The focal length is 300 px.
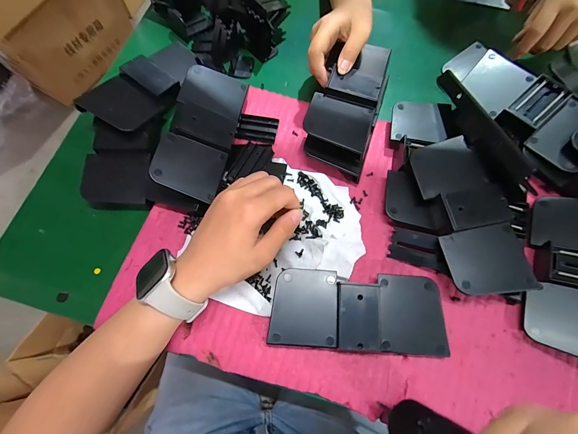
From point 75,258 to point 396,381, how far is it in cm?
38.8

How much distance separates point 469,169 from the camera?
31.0 cm

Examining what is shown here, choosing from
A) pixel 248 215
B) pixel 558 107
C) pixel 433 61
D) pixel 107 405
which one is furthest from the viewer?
pixel 433 61

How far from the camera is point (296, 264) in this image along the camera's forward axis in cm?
31.1

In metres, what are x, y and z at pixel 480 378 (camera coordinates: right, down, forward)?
(0.179, 0.152, 0.279)

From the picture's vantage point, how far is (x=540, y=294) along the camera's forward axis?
293mm

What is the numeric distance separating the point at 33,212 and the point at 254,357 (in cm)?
29.6

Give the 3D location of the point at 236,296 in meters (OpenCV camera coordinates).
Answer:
(-0.054, 0.081, 0.304)

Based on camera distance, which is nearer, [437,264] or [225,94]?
[437,264]

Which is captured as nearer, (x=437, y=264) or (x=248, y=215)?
(x=248, y=215)

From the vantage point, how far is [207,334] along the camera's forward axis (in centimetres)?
29.6

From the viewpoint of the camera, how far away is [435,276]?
317 mm

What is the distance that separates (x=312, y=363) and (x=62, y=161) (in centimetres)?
36.6

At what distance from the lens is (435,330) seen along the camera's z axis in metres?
0.279

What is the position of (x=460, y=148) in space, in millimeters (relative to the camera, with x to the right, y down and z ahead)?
(184, -74, 319)

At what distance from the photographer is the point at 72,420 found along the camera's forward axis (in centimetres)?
25.8

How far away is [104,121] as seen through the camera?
338 millimetres

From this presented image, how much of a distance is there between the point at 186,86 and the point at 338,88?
0.171 meters

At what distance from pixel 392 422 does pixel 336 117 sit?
277mm

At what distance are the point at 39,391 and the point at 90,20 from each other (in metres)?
1.503

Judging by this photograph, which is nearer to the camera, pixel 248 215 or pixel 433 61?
pixel 248 215

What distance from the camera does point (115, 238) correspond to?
1.275 feet

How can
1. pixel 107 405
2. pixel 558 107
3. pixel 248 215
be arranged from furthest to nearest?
pixel 558 107, pixel 107 405, pixel 248 215
